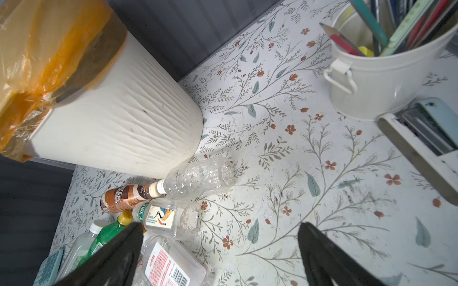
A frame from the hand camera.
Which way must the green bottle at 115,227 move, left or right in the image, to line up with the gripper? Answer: right
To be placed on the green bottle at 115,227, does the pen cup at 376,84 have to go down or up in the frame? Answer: down
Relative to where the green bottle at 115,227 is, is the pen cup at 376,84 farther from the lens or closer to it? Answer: closer
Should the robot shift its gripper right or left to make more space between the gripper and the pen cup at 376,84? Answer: left
